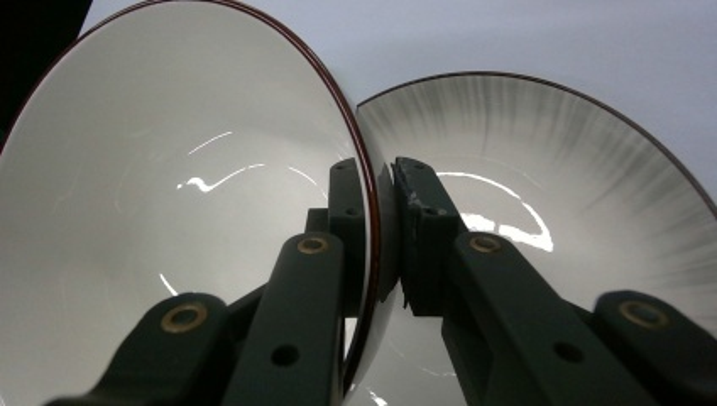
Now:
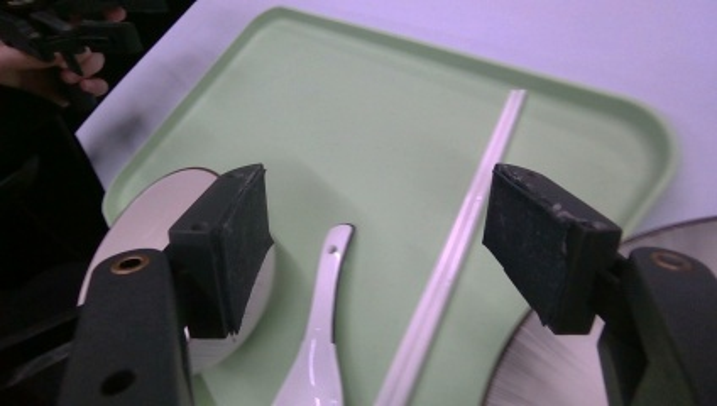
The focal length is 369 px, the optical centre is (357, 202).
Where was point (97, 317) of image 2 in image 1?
on the gripper
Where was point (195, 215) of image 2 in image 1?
on the gripper
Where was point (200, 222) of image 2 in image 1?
on the gripper
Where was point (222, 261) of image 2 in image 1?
on the gripper
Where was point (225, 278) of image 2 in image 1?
on the gripper
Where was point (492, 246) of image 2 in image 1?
on the gripper
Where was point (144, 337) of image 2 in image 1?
on the gripper
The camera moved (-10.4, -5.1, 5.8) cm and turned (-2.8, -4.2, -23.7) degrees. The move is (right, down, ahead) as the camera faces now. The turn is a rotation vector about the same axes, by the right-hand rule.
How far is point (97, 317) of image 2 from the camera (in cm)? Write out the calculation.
Same point in image 1: it moves with the camera, so can't triangulate
Depth ≈ 5.8 cm
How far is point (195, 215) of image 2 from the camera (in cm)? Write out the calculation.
Same point in image 1: it moves with the camera, so can't triangulate
Depth ≈ 7.8 cm
